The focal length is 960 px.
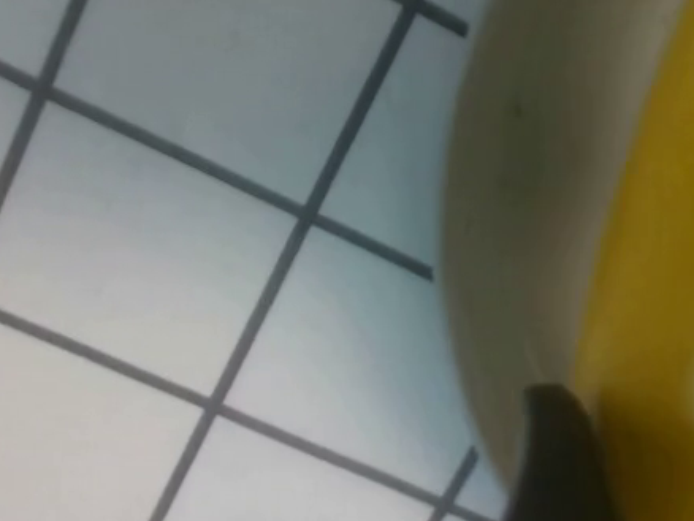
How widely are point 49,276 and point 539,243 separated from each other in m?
0.088

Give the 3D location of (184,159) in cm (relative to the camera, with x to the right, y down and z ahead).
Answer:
(-2.8, -1.8, 17.1)

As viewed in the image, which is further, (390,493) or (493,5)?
(390,493)

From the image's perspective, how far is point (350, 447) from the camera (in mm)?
183

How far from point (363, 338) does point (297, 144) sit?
3.8 cm

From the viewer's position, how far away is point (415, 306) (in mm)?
175

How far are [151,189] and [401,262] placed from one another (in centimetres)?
4.6

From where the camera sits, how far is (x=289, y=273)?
6.90 inches

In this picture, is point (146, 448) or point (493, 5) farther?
point (146, 448)

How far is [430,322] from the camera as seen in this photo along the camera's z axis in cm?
17.7

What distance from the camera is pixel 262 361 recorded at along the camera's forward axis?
17.9 cm

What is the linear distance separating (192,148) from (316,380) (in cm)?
4.8

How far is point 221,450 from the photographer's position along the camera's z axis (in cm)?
18.3

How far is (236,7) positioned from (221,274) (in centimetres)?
4.7

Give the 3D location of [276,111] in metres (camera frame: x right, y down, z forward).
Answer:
(-0.012, -0.026, 0.169)

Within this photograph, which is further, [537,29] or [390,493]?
[390,493]

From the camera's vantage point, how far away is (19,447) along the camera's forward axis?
18.2 cm

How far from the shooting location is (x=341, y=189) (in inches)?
6.76

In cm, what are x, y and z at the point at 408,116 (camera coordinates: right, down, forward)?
(1.1, -2.5, 16.8)

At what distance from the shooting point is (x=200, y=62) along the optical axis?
16.7 centimetres
